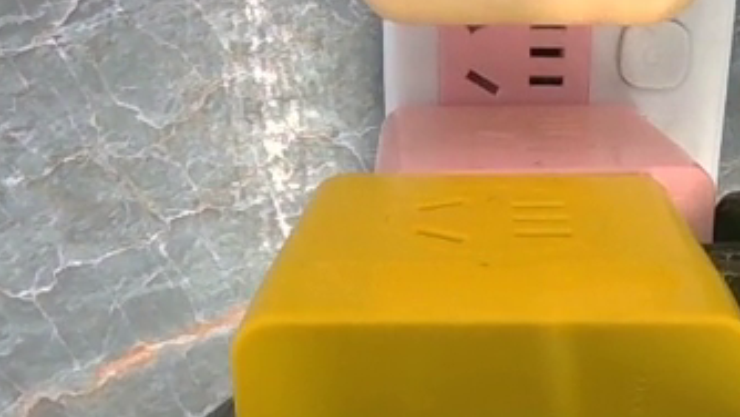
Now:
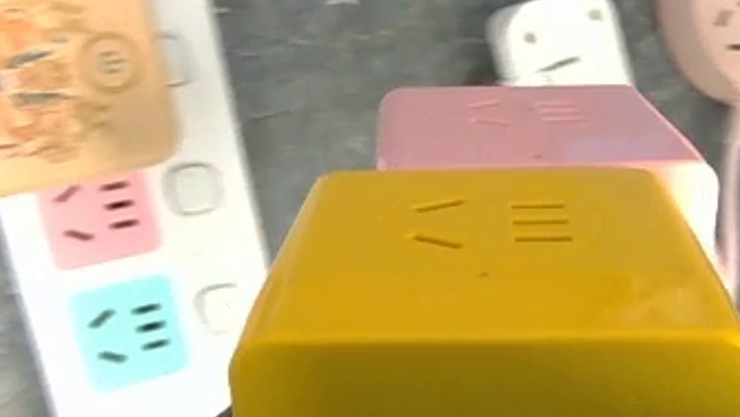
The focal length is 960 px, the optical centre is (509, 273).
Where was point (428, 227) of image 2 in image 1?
moved
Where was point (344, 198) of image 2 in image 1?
moved
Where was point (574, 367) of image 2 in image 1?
moved
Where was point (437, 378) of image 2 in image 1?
moved
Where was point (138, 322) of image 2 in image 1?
hidden
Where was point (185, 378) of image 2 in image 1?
hidden
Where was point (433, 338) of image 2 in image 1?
moved
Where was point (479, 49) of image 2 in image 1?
out of view
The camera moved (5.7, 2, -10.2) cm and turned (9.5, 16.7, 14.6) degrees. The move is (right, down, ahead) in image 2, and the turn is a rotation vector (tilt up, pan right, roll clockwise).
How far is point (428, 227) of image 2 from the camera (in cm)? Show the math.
Match in image 1: it moved, so can't triangulate
Depth: about 13.0 cm
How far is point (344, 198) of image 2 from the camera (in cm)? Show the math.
Match in image 1: it moved, so can't triangulate
Depth: about 13.9 cm
